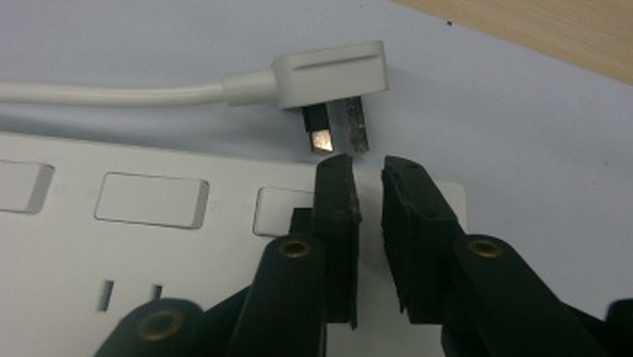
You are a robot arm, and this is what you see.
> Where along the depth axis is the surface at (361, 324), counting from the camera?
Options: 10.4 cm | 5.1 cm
10.4 cm
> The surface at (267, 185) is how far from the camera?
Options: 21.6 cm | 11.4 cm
11.4 cm
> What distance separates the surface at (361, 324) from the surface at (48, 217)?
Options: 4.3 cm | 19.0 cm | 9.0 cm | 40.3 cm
9.0 cm
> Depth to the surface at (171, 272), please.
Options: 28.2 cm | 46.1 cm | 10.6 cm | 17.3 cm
10.6 cm
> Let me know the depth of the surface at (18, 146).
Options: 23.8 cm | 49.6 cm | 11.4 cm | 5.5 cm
11.4 cm
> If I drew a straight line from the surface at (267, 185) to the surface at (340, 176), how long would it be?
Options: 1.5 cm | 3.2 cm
3.2 cm
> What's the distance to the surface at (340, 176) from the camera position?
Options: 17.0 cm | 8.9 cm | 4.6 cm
8.9 cm
